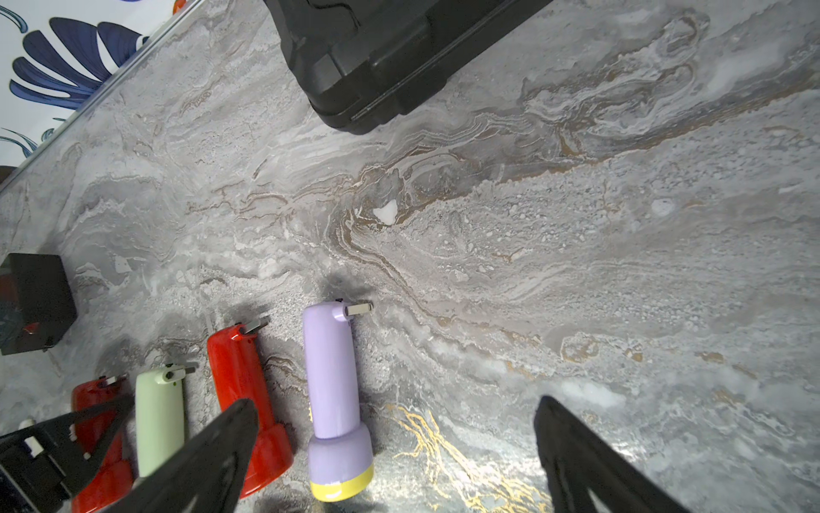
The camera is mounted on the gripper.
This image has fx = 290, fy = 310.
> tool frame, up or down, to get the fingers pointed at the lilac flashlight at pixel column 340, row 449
down
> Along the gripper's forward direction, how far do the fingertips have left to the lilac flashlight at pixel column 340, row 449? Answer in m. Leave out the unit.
0.057
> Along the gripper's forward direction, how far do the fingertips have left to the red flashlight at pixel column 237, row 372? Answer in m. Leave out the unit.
0.113
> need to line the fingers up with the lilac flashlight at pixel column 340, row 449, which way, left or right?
left
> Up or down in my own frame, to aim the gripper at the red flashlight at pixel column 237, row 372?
down
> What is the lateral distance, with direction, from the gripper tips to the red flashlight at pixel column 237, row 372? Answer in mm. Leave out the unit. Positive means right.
-139
